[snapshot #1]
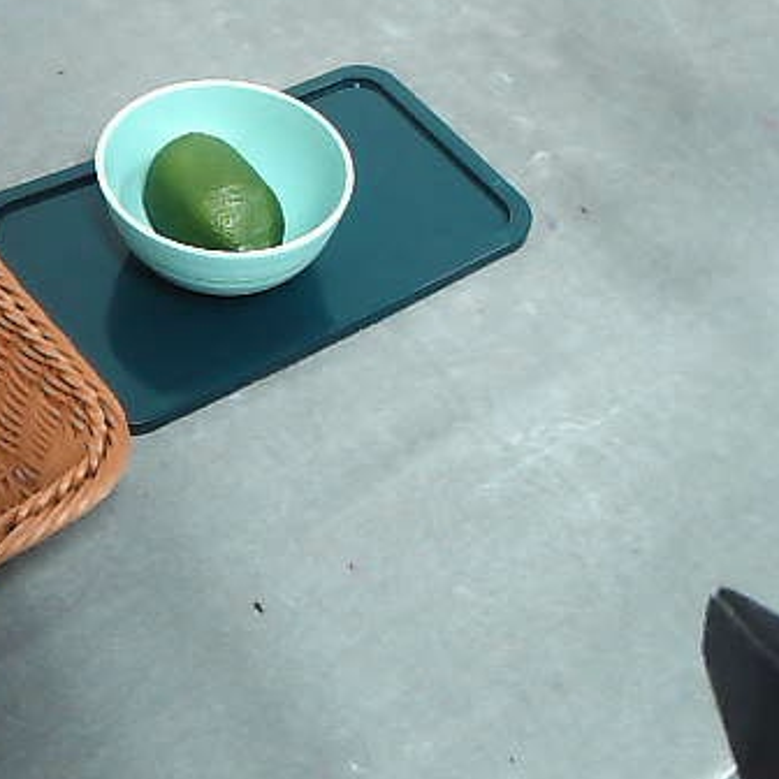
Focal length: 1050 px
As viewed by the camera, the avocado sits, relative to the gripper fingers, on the left.
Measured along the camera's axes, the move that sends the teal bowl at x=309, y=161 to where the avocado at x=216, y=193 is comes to 1.7 in left, 0.8 in down and 1.0 in back.
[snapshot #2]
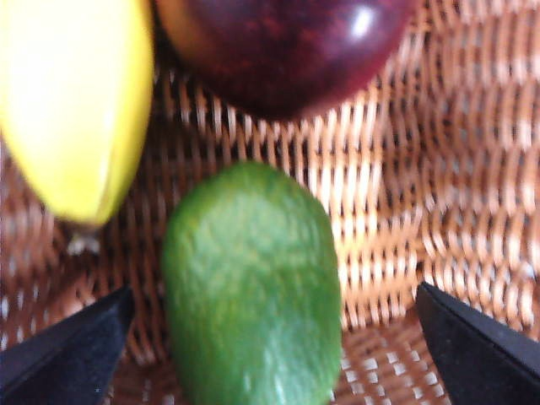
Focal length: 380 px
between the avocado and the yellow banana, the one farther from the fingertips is the yellow banana.
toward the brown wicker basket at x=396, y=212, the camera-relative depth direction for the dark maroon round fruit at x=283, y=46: farther
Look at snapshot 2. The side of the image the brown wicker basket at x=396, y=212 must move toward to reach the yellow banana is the left.
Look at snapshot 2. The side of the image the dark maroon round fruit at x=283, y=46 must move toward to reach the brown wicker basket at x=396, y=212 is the right.
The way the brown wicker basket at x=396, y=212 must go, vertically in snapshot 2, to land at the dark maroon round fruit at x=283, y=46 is up.
